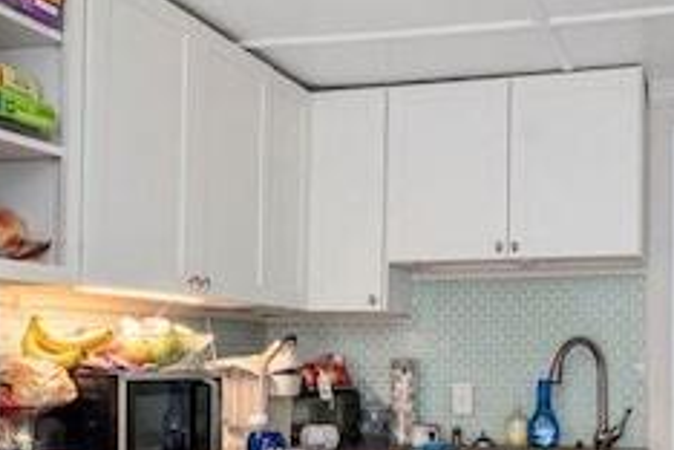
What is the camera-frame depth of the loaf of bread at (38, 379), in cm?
204.9
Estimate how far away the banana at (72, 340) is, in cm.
223.6
